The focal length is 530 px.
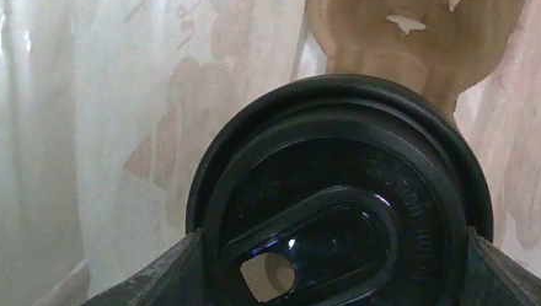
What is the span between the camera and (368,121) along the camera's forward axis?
0.138 m

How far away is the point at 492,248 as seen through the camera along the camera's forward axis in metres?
0.119

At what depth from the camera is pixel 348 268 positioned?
0.469 ft

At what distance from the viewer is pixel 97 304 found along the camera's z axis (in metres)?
0.095

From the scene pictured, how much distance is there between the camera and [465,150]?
139 millimetres

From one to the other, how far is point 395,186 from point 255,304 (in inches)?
1.98

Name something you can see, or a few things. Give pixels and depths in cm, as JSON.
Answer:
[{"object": "takeout coffee", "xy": [338, 236], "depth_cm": 14.2}]

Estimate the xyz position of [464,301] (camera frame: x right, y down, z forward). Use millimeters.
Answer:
(49, 38, 128)

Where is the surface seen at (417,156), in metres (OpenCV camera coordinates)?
(0.039, 0.001, 0.136)

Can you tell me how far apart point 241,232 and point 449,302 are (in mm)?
59

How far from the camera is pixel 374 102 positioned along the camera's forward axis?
144mm

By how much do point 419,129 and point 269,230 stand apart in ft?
0.160

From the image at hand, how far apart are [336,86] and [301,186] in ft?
0.094

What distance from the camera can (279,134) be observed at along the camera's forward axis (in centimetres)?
13.9

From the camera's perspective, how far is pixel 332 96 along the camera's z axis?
0.145 m
